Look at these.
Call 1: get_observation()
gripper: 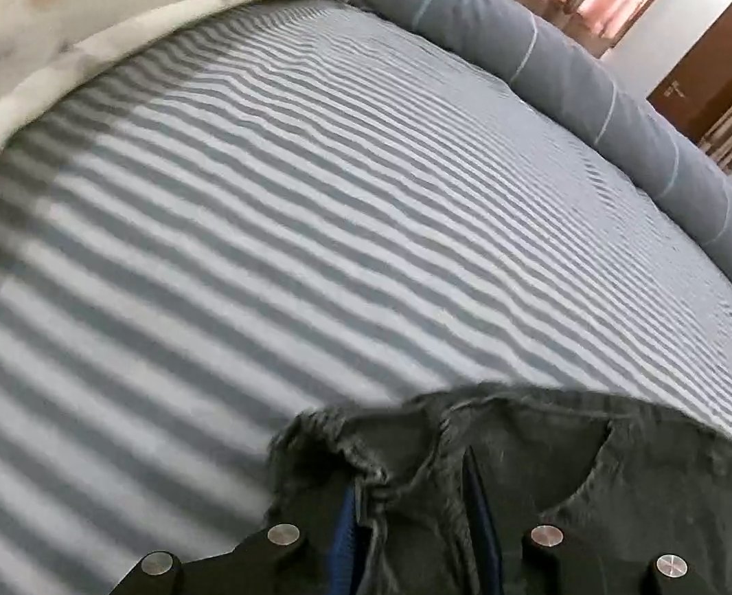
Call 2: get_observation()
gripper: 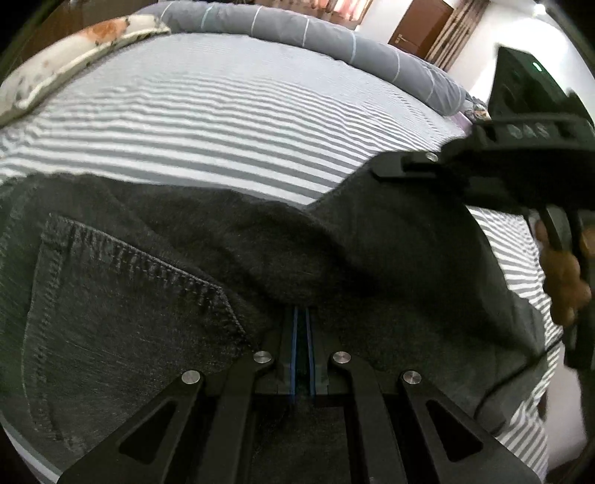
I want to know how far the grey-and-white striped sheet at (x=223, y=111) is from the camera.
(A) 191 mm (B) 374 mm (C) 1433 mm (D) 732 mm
(A) 191 mm

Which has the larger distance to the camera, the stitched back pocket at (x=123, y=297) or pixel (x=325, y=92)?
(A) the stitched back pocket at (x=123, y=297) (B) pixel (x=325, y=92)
(B) pixel (x=325, y=92)

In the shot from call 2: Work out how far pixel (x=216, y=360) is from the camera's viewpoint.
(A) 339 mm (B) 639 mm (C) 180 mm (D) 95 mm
(D) 95 mm

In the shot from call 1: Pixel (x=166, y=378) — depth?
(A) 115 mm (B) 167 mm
(A) 115 mm

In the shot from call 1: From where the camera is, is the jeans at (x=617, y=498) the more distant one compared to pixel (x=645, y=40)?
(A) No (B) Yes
(A) No

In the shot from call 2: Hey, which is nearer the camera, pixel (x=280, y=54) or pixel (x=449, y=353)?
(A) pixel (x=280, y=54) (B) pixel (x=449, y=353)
(B) pixel (x=449, y=353)

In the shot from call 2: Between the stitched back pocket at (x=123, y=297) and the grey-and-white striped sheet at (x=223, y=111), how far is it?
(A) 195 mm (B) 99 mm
(A) 195 mm

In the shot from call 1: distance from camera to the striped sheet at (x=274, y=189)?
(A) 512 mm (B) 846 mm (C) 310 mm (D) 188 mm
(D) 188 mm

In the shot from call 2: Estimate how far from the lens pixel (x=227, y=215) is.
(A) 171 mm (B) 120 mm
(B) 120 mm

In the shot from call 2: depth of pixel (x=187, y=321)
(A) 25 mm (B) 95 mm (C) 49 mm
(B) 95 mm

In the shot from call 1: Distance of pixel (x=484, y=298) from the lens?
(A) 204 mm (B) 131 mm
(A) 204 mm

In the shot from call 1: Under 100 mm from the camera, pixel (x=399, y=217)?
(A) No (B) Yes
(A) No

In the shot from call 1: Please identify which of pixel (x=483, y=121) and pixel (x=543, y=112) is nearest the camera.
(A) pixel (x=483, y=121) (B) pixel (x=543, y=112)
(A) pixel (x=483, y=121)

